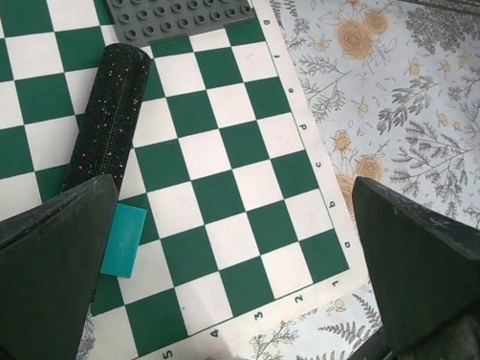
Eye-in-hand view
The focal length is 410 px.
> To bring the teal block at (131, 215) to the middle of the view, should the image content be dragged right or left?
Right
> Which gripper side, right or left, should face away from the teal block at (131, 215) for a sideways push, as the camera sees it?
Right
